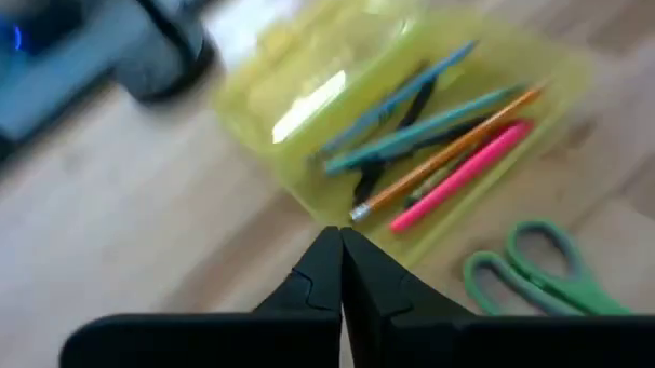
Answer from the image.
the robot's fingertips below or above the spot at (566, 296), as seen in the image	above
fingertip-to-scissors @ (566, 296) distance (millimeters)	193
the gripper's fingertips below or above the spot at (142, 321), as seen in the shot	above
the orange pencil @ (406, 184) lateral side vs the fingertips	right
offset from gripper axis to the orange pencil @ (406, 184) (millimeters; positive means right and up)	[65, -38]
